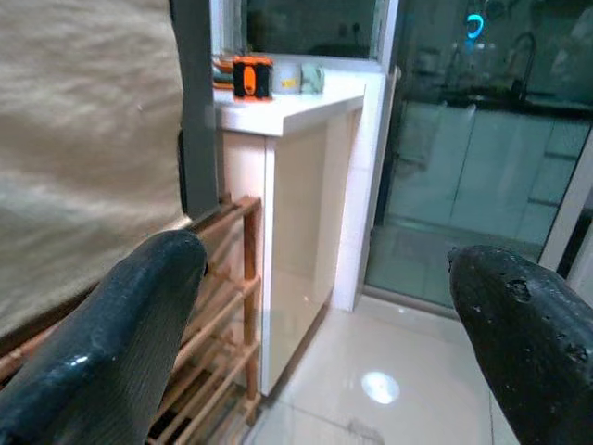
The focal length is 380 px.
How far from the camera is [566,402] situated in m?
0.062

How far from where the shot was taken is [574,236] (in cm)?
104.4

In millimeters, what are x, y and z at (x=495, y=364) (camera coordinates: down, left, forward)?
(32, -43, 80)

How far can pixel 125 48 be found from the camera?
37.9cm

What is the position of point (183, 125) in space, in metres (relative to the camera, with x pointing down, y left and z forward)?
(-0.123, 0.148, 0.493)

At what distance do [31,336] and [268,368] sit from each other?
0.610 m

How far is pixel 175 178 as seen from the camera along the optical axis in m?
0.499

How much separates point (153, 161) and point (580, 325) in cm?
45.5

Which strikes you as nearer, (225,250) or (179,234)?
(179,234)

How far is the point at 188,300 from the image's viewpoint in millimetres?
92

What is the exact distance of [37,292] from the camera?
357mm

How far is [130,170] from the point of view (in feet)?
1.383

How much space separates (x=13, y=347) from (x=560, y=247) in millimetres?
1254

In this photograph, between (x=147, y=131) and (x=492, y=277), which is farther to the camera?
(x=147, y=131)

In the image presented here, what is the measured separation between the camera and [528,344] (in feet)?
0.226

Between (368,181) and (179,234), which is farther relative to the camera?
(368,181)

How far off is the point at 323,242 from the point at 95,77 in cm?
74.2

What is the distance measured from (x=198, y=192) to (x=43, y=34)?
0.279 m

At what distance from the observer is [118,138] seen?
1.300 ft

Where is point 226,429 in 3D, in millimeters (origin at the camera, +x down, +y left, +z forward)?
(492, 160, 863)

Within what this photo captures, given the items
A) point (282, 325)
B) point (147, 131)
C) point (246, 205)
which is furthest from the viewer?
point (282, 325)

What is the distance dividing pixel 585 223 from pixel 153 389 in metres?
1.266

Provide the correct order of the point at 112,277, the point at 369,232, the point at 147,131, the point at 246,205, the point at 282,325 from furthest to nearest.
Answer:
the point at 369,232, the point at 282,325, the point at 246,205, the point at 147,131, the point at 112,277
